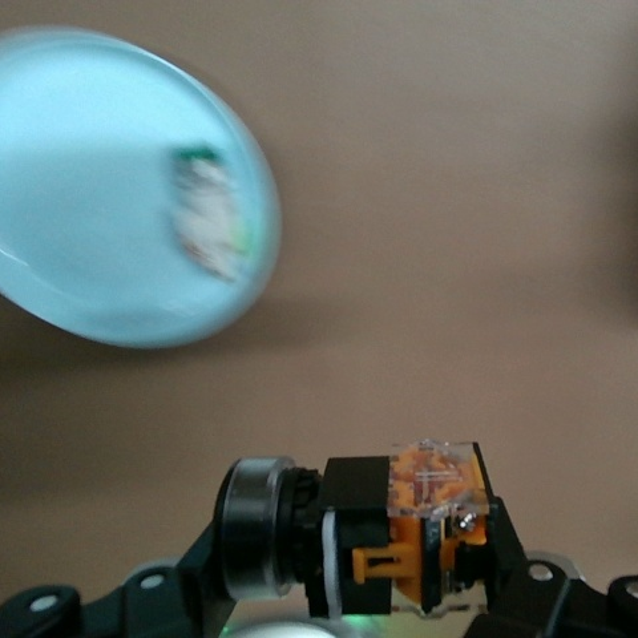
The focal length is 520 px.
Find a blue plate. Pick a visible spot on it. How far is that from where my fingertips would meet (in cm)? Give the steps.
Where the fingertips would meet: pixel (365, 519), depth ≈ 16.4 cm
Blue plate: pixel (81, 120), depth ≈ 29.6 cm
Ahead = object depth − fingertip depth = 29.6 − 16.4 = 13.2 cm
Right of the fingertips ≈ -17.3 cm
Down from the fingertips ≈ -18.1 cm
Total distance = √(ahead² + right² + down²) = √(13.2² + (-17.3)² + (-18.1)²) = 28.3 cm
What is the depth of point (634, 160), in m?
0.356
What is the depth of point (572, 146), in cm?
34.6
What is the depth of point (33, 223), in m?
0.316
